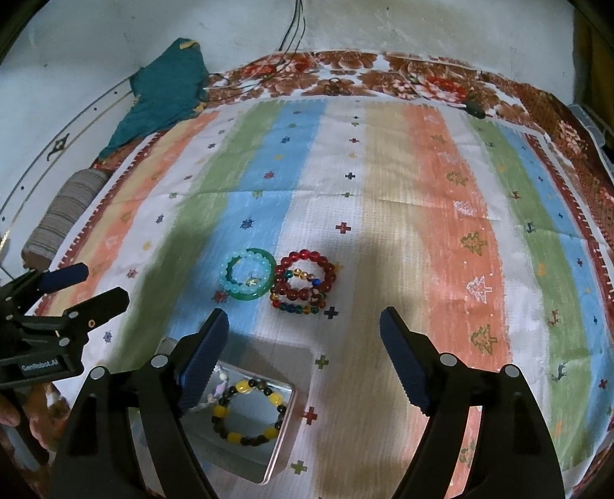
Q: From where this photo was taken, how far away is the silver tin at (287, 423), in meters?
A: Approx. 0.169 meters
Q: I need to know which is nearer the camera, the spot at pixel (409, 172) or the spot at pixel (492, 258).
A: The spot at pixel (492, 258)
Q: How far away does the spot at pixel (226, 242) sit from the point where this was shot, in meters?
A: Approx. 0.336 meters
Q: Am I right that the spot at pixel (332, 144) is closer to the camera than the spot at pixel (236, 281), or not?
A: No
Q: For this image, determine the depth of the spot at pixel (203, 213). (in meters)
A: Approx. 0.377 meters
